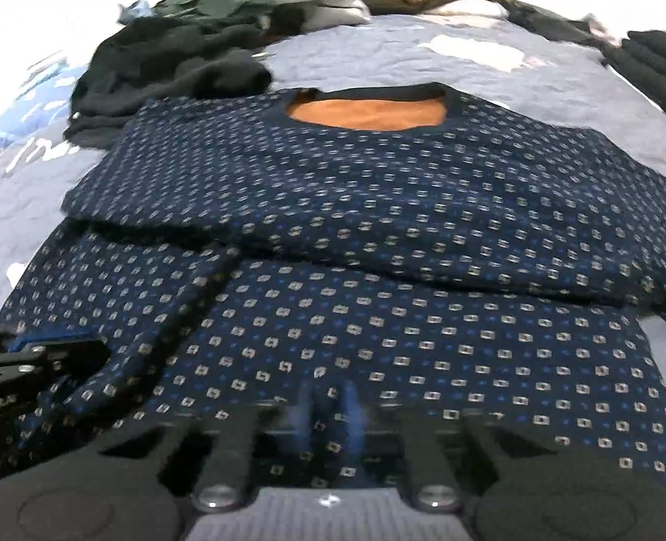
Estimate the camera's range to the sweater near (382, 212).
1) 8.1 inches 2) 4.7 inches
1) 8.1 inches
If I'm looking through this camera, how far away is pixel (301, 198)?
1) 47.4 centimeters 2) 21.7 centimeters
2) 21.7 centimeters
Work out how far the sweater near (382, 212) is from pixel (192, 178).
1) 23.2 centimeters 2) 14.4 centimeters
2) 14.4 centimeters
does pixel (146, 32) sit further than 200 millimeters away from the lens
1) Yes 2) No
1) Yes
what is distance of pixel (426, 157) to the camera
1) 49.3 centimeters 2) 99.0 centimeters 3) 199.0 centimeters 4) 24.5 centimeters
4) 24.5 centimeters
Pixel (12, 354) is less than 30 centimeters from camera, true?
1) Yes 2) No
1) Yes
